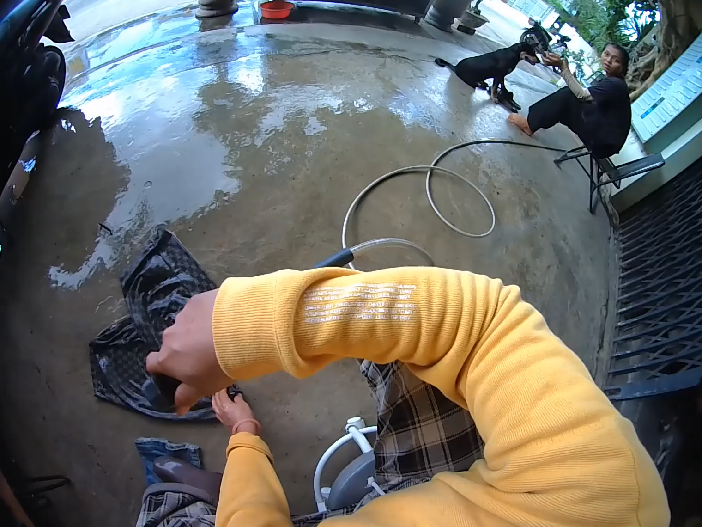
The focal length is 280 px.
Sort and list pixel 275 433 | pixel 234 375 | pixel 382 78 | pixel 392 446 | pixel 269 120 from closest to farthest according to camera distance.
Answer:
pixel 234 375 → pixel 392 446 → pixel 275 433 → pixel 269 120 → pixel 382 78

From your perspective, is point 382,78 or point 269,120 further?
point 382,78

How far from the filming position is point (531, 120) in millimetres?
1408

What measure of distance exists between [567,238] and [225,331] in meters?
1.58

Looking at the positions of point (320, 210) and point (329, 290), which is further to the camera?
point (320, 210)

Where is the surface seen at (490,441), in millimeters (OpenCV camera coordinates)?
(98, 127, 155)

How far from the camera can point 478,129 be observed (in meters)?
1.31

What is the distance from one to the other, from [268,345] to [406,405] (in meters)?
0.21

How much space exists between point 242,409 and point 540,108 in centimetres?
212.9

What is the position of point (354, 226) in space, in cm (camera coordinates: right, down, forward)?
(1.1, -11.3, 87.7)

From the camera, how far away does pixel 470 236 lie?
3.149 ft

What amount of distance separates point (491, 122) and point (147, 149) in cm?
177.5

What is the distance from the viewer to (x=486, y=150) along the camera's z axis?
4.082 feet

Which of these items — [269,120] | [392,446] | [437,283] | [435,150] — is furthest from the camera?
[435,150]

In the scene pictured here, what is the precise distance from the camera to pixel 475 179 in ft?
3.62

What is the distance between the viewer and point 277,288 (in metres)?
0.18

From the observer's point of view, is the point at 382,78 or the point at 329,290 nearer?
the point at 329,290

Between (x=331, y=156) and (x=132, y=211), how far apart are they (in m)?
0.72

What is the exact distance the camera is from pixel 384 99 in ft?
3.91

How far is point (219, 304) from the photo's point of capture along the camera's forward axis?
178 millimetres

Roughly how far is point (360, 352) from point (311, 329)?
0.132 feet

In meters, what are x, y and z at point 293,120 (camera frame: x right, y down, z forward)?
(-0.229, -0.555, 0.994)

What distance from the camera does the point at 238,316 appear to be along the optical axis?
0.17 m
